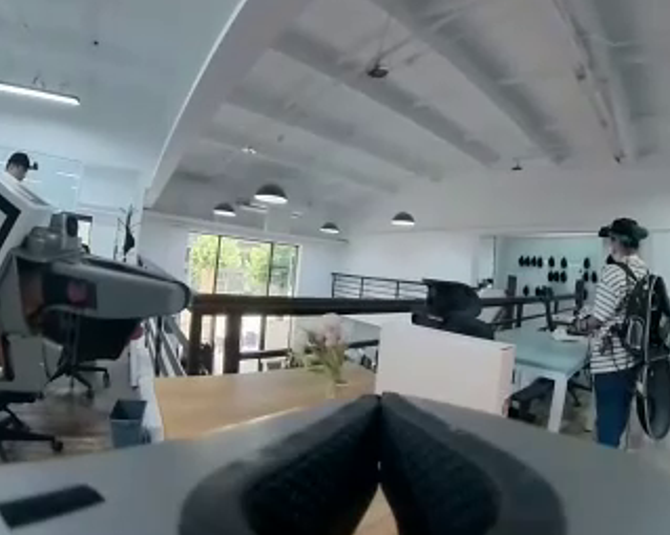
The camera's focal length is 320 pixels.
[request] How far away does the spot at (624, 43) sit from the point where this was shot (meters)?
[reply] 1.706
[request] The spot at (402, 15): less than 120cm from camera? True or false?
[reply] False.
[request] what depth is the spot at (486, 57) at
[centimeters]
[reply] 278.8
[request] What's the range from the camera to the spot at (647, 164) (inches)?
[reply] 142.4
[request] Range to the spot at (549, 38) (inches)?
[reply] 86.6
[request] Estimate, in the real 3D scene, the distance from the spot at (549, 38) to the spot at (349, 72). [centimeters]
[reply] 240.0
